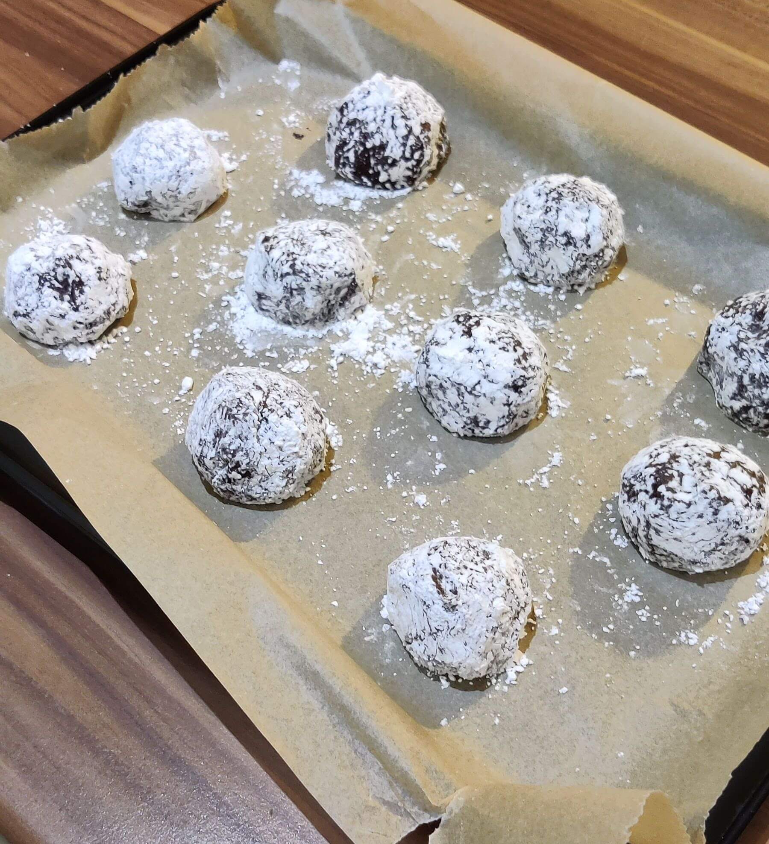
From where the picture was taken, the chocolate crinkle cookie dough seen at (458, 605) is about 12.4 in away.
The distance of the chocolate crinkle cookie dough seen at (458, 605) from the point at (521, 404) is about 2.7 in.
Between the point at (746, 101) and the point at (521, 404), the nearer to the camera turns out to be the point at (521, 404).
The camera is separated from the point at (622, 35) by 17.2 in.
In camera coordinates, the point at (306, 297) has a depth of 14.6 in.
